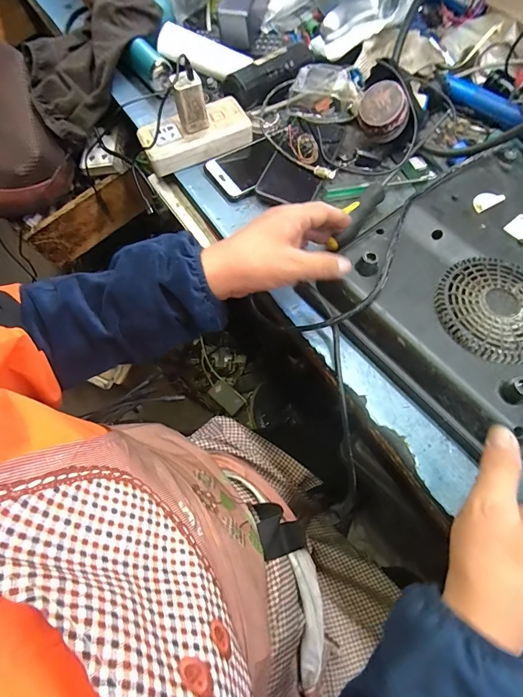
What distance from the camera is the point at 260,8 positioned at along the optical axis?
610mm

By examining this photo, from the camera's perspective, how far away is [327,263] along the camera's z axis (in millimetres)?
354

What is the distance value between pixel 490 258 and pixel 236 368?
0.910 meters

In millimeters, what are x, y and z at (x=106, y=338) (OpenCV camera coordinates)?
(-144, -9, 346)

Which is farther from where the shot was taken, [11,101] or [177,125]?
[11,101]

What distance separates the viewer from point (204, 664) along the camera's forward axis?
159 mm

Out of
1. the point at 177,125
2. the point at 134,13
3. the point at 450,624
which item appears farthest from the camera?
the point at 134,13

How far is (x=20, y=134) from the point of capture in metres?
0.622

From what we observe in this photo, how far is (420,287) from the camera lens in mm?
386

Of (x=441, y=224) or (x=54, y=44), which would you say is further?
(x=54, y=44)

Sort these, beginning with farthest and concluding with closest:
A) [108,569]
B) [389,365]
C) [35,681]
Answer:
[389,365], [108,569], [35,681]

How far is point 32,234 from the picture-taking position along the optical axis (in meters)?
0.659

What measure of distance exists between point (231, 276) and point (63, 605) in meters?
0.259

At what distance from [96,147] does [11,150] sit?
0.132 meters

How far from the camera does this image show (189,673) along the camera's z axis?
15.2 cm

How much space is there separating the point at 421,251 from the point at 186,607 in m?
0.389

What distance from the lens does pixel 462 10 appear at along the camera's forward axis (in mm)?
674

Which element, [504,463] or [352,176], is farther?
[352,176]

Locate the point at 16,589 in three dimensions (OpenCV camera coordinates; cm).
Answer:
(-9.0, 8.9, 13.7)

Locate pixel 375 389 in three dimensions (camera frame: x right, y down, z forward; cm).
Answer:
(11.8, 4.3, 38.4)

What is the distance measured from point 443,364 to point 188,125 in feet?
1.441

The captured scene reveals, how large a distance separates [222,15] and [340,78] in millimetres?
212

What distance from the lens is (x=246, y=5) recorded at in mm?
577
